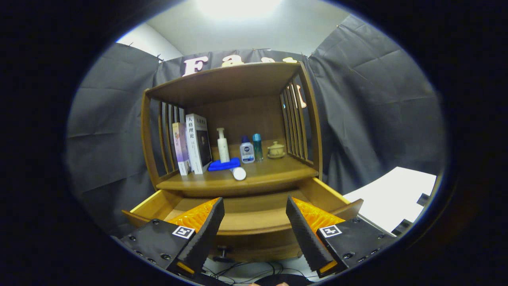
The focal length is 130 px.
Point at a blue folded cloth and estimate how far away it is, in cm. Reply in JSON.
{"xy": [224, 164], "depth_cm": 50.9}
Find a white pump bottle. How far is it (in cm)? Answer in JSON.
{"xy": [222, 145], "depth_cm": 56.2}
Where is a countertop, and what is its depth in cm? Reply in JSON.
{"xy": [274, 174], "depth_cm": 38.7}
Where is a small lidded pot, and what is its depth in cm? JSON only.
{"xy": [276, 150], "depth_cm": 58.4}
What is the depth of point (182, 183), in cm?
36.4
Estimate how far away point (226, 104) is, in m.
0.643
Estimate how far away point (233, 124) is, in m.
0.655
